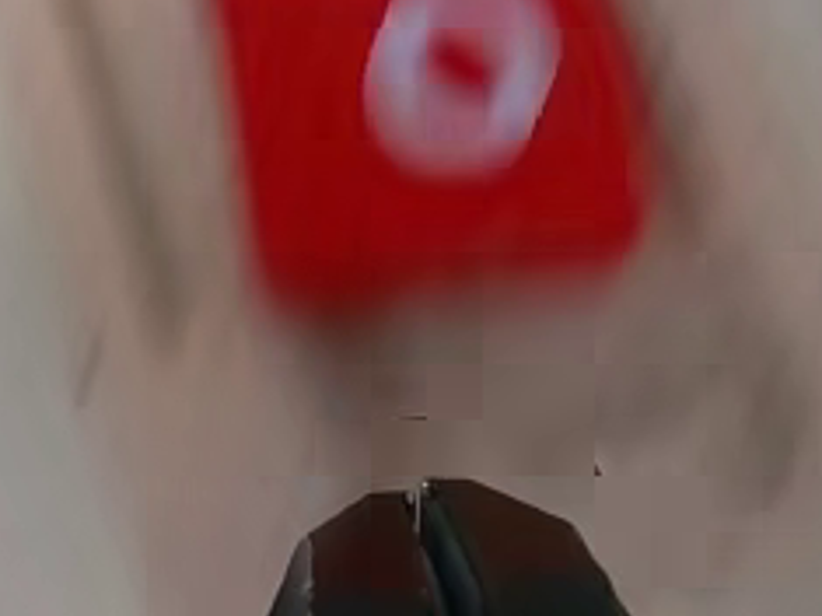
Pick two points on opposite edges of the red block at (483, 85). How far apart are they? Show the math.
Physical size ~ 3.3 cm
Endpoints: (239, 120), (626, 65)
Size in the image = sqrt((626 - 239)**2 + (120 - 65)**2) = 391 px
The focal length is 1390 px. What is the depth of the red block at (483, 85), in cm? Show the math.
Depth = focal length * physical size / size in the image = 1390 * 3.3 / 391 = 11.7 cm
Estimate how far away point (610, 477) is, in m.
0.113
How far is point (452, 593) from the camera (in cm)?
7.6
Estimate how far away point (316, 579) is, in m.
0.078
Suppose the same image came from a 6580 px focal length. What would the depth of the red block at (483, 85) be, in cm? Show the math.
Depth = focal length * physical size / size in the image = 6580 * 3.3 / 391 = 55.5 cm
